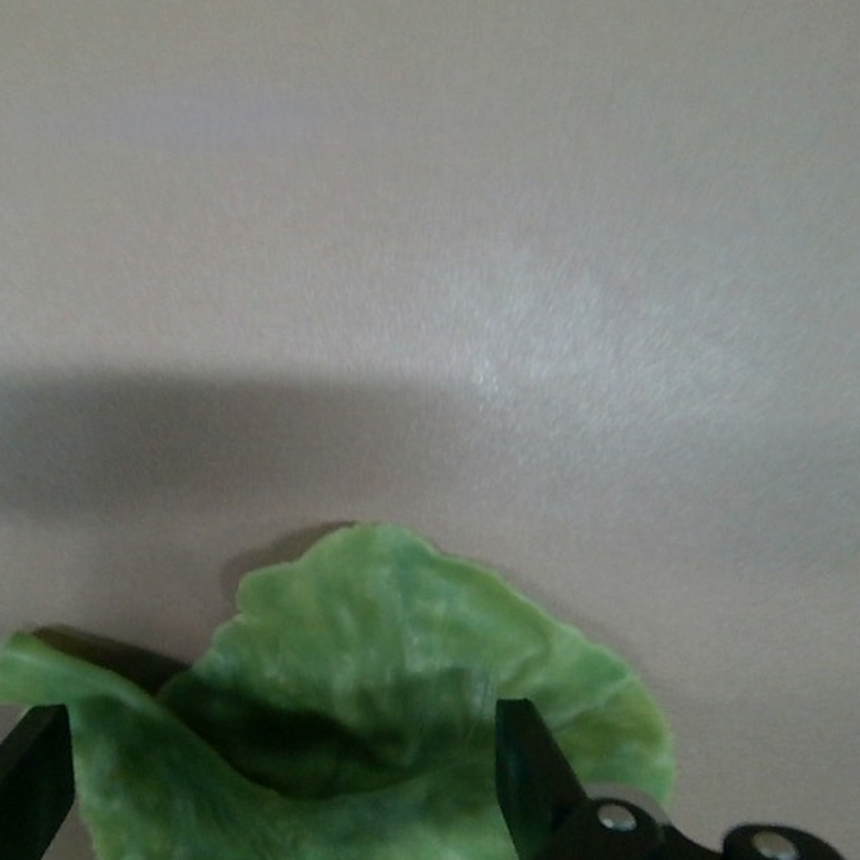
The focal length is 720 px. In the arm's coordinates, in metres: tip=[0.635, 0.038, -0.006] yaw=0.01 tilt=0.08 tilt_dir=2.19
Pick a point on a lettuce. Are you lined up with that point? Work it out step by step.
Lettuce: at (314, 760)
Going straight down, the gripper lands at: (285, 713)
Error right in the picture ≈ 0.007 m
Error up in the picture ≈ -0.008 m
Picture right, in the arm's axes = (cos(yaw), sin(yaw)) = (cos(0.01), sin(0.01)) = (1.000, 0.010)
Picture up, in the arm's axes = (-sin(yaw), cos(yaw)) = (-0.010, 1.000)
Move = error right · picture right + error up · picture up = 0.007 · (1.000, 0.010) + (-0.008) · (-0.010, 1.000) = (0.007, -0.008) m
Target = tip + move = (0.635, 0.038) + (0.007, -0.008) = (0.642, 0.030) m
Length of the move = √(0.007² + (-0.008)²) = 0.011 m
Lined up (within 0.02 m)? 0.011 < 0.02, so yes
